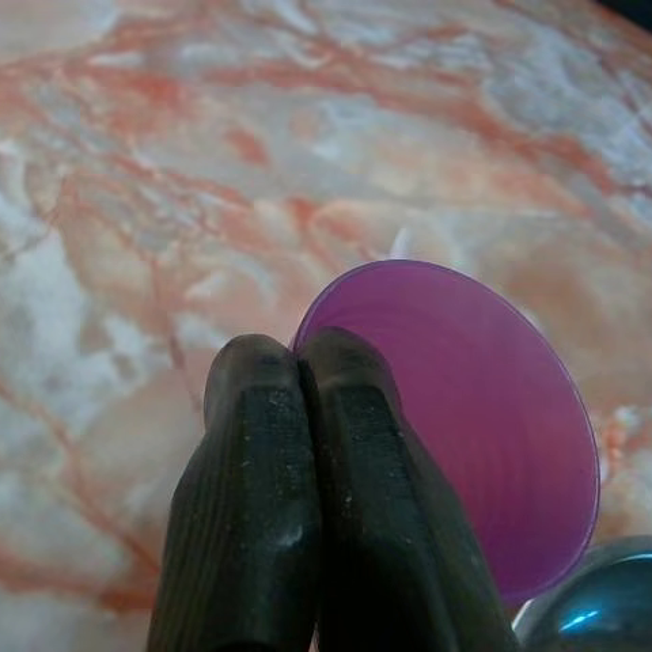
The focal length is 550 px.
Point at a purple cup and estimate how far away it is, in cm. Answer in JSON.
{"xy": [491, 400], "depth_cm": 14.8}
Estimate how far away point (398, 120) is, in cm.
34.4
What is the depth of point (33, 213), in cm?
21.8
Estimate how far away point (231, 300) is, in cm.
22.5
